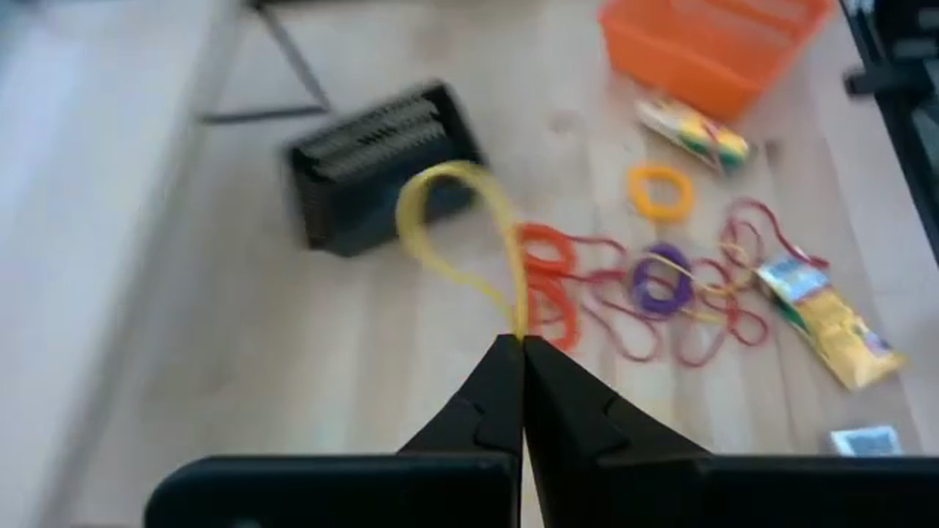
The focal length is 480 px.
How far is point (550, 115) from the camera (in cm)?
44.7
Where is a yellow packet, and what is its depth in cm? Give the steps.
Location: (859, 357)
Edges: (807, 339), (844, 304)
Apparent size = sqrt((844 - 807)^2 + (339 - 304)^2) = 51 px
Physical size: about 3.2 cm
Distance from the camera = focal length * physical size / apparent size = 480 * 3.2 / 51 = 30.1 cm
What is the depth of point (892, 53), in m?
0.410
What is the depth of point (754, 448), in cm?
30.6
